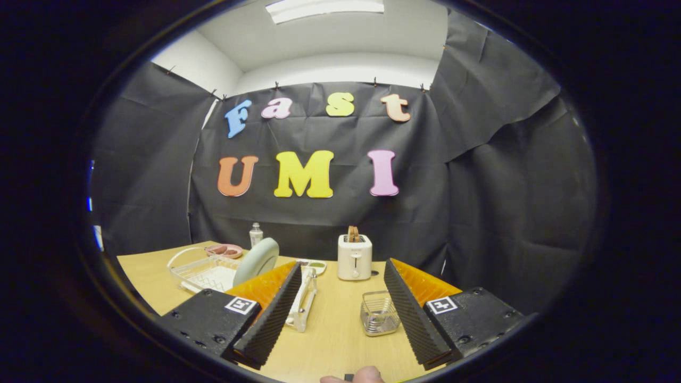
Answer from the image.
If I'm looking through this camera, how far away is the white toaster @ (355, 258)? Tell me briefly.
Roughly 563 millimeters.
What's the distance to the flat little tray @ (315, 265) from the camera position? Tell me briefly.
Looks like 701 millimeters.
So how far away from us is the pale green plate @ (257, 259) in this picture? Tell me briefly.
307 millimeters or so.
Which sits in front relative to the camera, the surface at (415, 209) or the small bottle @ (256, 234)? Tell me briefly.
The small bottle @ (256, 234) is closest.
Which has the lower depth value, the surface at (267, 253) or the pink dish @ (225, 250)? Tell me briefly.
Going with the surface at (267, 253).
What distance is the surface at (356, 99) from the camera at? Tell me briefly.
It's about 1025 millimeters away.
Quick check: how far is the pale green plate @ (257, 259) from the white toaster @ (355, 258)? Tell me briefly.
My estimate is 350 millimeters.
